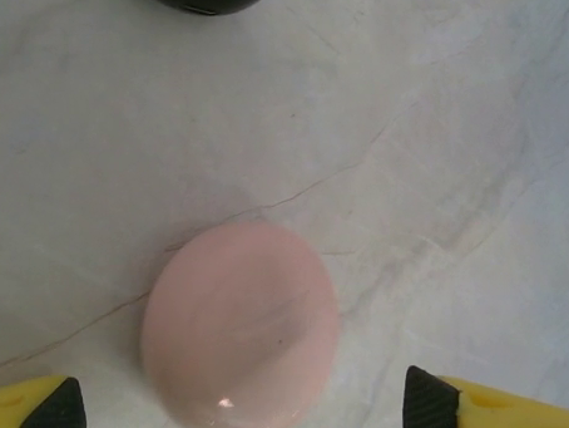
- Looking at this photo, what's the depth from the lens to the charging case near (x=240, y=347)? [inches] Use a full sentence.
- The camera sees the charging case near (x=240, y=347) at a depth of 4.2 inches.
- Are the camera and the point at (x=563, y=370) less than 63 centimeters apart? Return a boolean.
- true
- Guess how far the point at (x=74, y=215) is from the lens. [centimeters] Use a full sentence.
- The point at (x=74, y=215) lies at roughly 9.6 centimeters from the camera.
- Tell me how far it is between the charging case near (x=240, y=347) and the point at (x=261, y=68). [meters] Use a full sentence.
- distance from the charging case near (x=240, y=347) to the point at (x=261, y=68) is roughly 0.071 meters
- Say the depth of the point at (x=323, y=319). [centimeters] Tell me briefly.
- The point at (x=323, y=319) sits 12.2 centimeters from the camera.
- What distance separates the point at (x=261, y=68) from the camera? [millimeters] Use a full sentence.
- The point at (x=261, y=68) has a depth from the camera of 130 millimeters.
